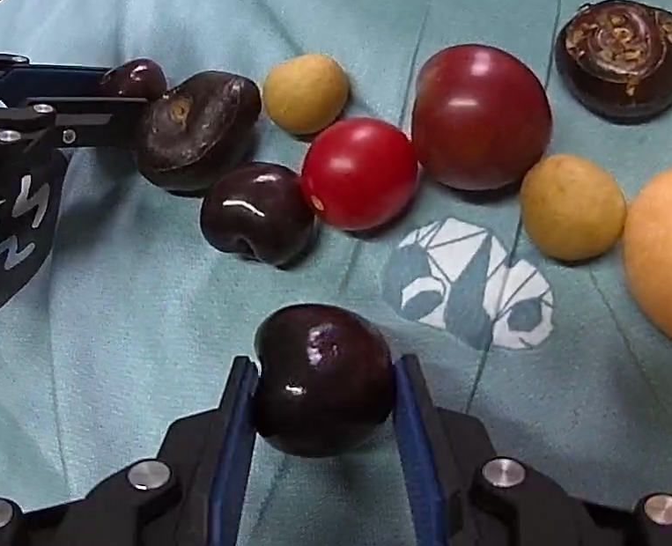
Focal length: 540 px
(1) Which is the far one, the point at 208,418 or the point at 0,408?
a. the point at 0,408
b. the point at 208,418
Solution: a
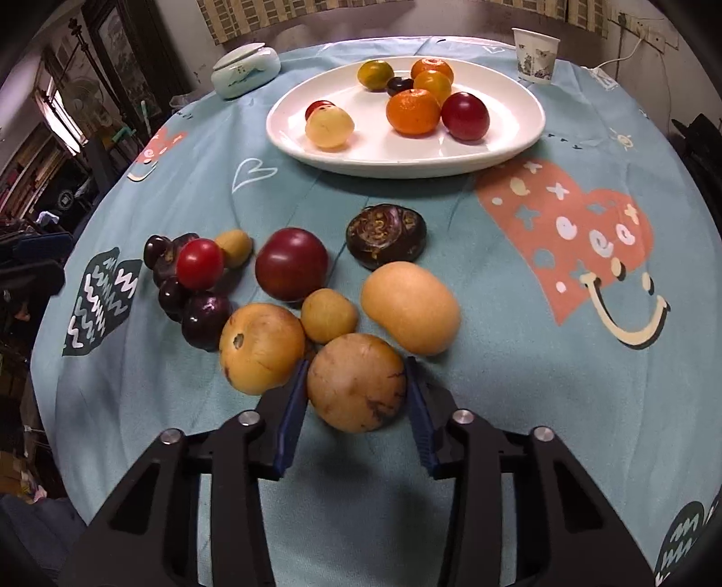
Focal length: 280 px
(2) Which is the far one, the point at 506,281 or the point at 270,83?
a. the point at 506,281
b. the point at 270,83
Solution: b
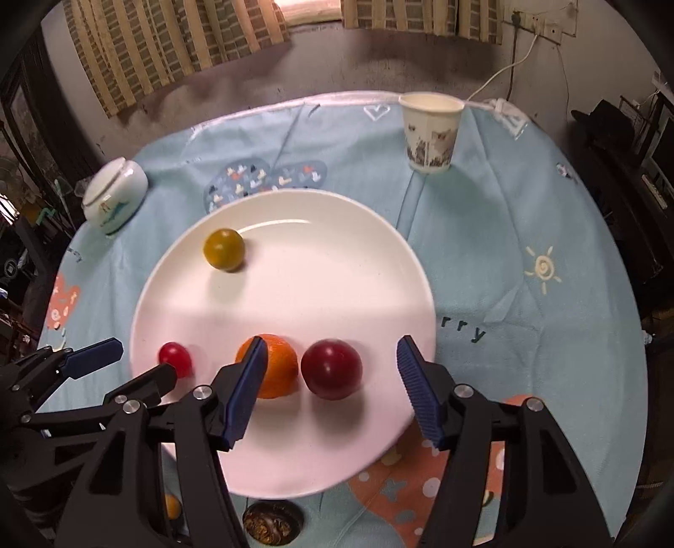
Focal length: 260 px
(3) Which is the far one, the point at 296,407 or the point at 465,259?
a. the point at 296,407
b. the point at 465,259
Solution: b
